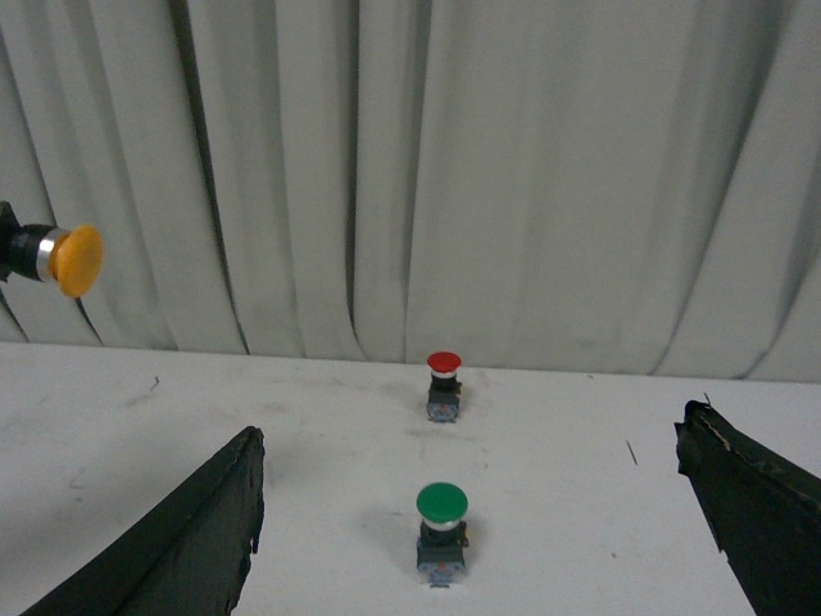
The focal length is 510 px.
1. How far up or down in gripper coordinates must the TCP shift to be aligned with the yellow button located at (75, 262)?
down 3.8 cm
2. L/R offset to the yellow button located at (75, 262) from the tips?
left 18.2 cm
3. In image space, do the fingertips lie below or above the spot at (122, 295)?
below
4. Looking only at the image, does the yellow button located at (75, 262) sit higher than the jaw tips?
yes
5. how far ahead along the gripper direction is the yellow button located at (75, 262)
16.3 cm
